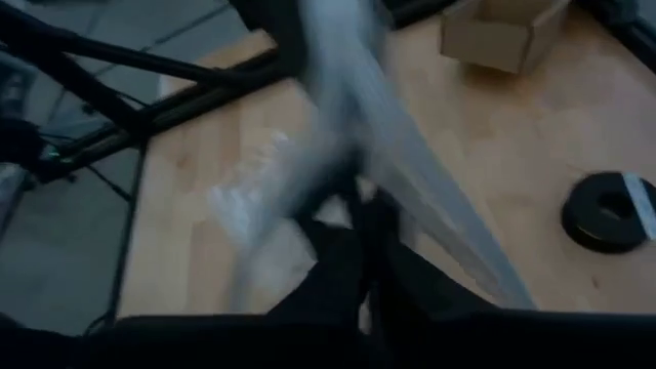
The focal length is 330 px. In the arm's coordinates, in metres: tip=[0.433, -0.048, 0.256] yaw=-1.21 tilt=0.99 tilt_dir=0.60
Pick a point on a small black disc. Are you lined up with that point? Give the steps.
Small black disc: pixel (606, 209)
Where the gripper would land if lowered straight down: (435, 347)
Offset right in the picture ≈ 0.164 m
Offset up in the picture ≈ 0.096 m
Picture right, in the arm's axes = (cos(yaw), sin(yaw)) = (cos(-1.21), sin(-1.21)) = (0.353, -0.936)
Picture up, in the arm's axes = (-sin(yaw), cos(yaw)) = (0.936, 0.353)
Move = offset right * picture right + offset up * picture up = 0.164 * (0.353, -0.936) + 0.096 * (0.936, 0.353) = (0.148, -0.120) m
New position = tip + move = (0.433, -0.048) + (0.148, -0.120) = (0.581, -0.168) m
Distance to move = sqrt(0.148^2 + (-0.120)^2) = 0.191 m
Lined up (within 0.02 m)? 0.191 >= 0.02, so no
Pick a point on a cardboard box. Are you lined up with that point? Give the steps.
Cardboard box: pixel (496, 30)
Where the gripper would land if lowered straight down: (435, 347)
Offset right in the picture ≈ 0.125 m
Offset up in the picture ≈ 0.300 m
Picture right, in the arm's axes = (cos(yaw), sin(yaw)) = (cos(-1.21), sin(-1.21)) = (0.353, -0.936)
Picture up, in the arm's axes = (-sin(yaw), cos(yaw)) = (0.936, 0.353)
Move = offset right * picture right + offset up * picture up = 0.125 * (0.353, -0.936) + 0.300 * (0.936, 0.353) = (0.325, -0.011) m
New position = tip + move = (0.433, -0.048) + (0.325, -0.011) = (0.758, -0.059) m
Distance to move = sqrt(0.325^2 + (-0.011)^2) = 0.325 m
Lined up (within 0.02 m)? 0.325 >= 0.02, so no
